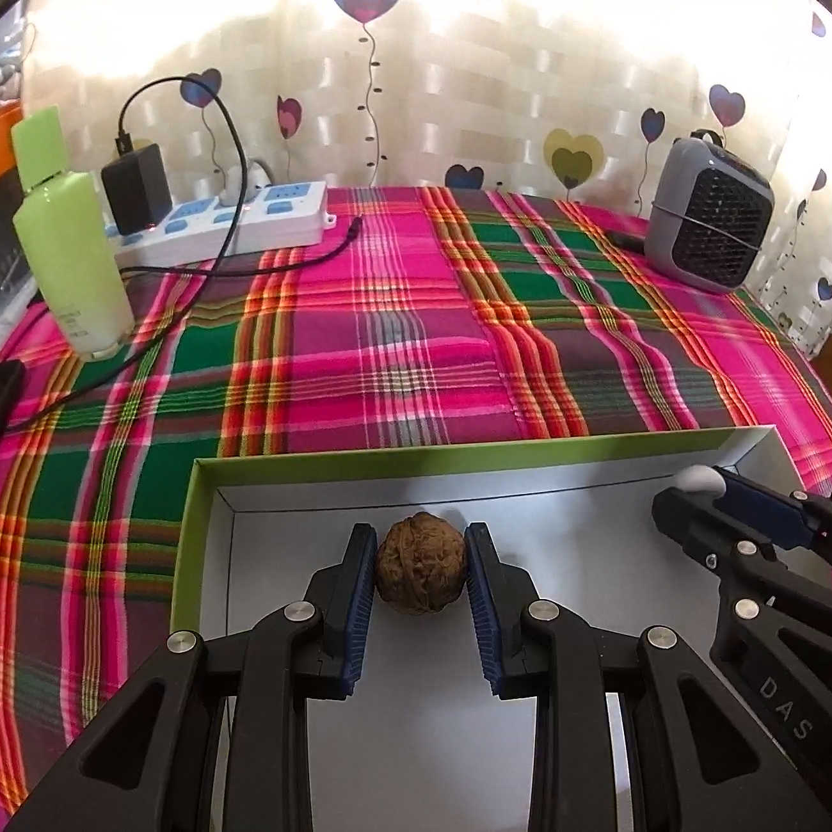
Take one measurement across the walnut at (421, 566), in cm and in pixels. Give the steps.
Actual size ≈ 3.0 cm
Edge pixels: (421, 511), (421, 614)
Size in pixels = 614 − 511 = 103 px
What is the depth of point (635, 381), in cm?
18.7
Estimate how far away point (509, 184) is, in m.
0.363
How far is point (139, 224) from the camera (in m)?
0.214
